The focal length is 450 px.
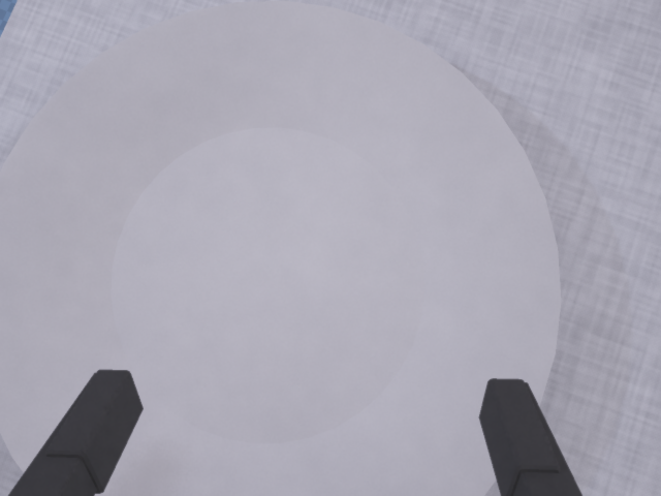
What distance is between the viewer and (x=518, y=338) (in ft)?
0.599

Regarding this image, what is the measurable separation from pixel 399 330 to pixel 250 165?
0.100 m

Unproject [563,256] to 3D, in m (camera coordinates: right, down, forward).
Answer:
(0.105, 0.004, 0.201)

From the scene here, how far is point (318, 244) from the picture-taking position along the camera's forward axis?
20.1cm

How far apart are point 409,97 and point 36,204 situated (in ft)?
0.555

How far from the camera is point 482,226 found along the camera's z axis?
191 millimetres

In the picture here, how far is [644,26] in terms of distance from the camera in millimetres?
211

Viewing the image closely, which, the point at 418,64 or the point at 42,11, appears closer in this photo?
the point at 418,64

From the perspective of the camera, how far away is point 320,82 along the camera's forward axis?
0.201 metres

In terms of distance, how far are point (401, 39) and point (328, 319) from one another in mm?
126

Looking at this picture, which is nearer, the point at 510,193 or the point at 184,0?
the point at 510,193

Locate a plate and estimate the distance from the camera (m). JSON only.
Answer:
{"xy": [275, 258], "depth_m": 0.200}

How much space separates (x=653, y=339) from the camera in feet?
0.645

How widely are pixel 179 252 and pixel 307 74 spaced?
0.099 metres

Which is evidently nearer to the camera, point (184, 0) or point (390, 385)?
point (390, 385)

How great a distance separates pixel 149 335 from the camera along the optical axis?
199 millimetres

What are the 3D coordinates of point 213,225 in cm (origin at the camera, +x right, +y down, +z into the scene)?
(-5.3, -1.0, 20.3)

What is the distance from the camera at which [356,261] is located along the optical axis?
0.654ft
